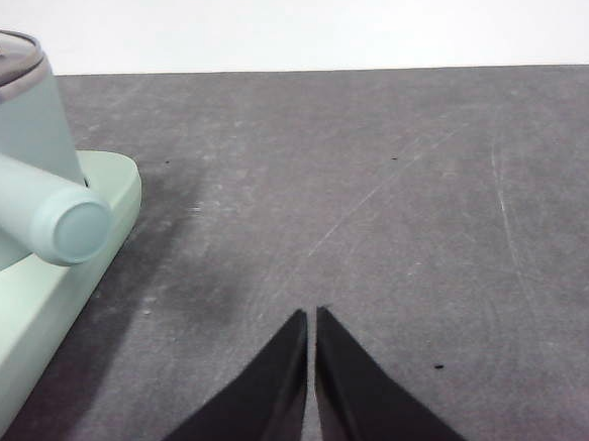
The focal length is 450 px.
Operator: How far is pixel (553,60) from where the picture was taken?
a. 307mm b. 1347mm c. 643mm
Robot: c
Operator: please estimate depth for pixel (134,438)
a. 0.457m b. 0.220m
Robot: b
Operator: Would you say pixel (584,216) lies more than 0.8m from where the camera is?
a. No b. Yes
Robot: a
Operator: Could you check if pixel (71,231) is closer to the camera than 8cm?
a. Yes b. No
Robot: b
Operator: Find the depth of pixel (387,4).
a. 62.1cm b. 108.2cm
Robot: a
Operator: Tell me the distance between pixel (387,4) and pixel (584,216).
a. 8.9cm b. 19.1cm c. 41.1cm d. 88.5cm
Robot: c
